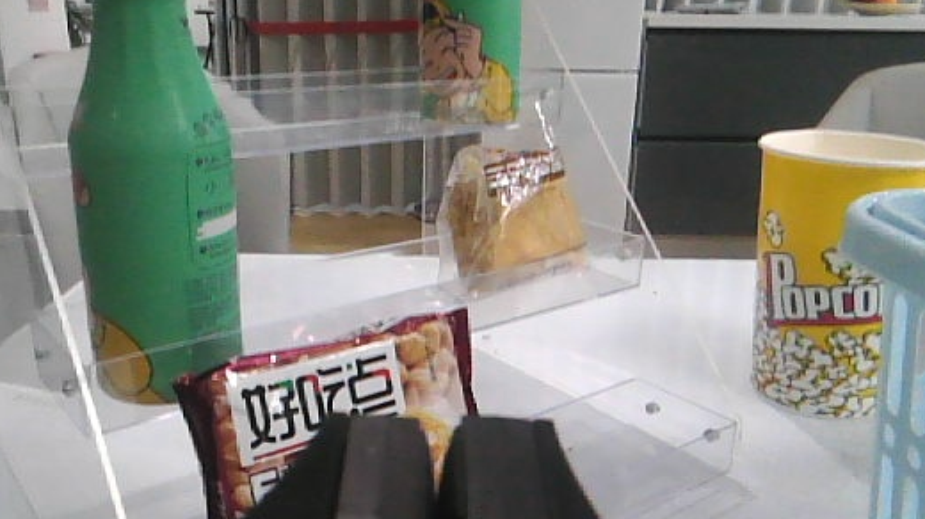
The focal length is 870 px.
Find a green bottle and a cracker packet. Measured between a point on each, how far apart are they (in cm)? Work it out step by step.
Green bottle: pixel (148, 137), depth ≈ 34.7 cm
Cracker packet: pixel (258, 407), depth ≈ 35.3 cm
Gap across the image ≈ 11.6 cm
Depth gap = 35.3 - 34.7 = 0.6 cm
Total distance = sqrt(gap across the image^2 + depth gap^2) = sqrt(11.6^2 + 0.6^2) = 11.6 cm
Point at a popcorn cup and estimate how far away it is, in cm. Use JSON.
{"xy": [817, 342], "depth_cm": 58.0}
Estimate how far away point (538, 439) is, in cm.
10.9
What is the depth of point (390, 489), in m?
0.098
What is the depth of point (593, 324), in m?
0.762
